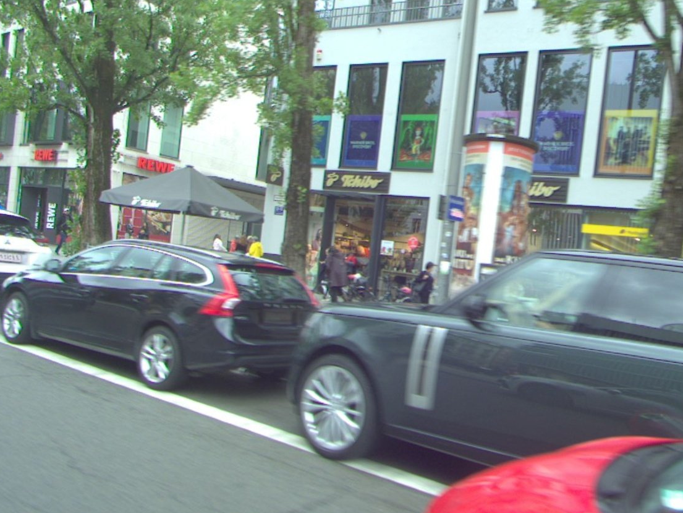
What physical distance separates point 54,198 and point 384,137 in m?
21.3

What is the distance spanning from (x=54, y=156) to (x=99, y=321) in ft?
101

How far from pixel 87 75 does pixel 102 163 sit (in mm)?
2217

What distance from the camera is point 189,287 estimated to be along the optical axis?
636cm

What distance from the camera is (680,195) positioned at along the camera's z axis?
27.4 ft

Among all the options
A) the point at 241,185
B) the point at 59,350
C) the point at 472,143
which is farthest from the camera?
the point at 241,185

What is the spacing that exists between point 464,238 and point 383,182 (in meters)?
8.92

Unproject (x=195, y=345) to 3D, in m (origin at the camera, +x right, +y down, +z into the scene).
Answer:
(-1.40, 0.84, 6.19)

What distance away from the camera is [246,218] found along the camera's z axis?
51.0 feet

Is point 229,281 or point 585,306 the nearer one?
point 585,306

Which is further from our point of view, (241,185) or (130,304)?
(241,185)

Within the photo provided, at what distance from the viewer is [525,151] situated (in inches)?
454

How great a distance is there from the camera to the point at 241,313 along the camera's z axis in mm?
6401

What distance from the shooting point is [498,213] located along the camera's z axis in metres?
11.5

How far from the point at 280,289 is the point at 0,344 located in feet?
12.5

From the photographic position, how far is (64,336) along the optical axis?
297 inches

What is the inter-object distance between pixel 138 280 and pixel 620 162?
1349 centimetres

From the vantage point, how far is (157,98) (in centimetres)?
1846

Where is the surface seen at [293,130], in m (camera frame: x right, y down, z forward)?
(-0.94, -2.50, 12.99)

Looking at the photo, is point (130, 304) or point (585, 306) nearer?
point (585, 306)

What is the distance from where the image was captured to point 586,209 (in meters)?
16.5

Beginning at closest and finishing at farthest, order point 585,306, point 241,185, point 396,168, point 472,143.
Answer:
point 585,306 → point 472,143 → point 396,168 → point 241,185

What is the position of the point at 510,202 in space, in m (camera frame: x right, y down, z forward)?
(3.26, -1.00, 11.46)
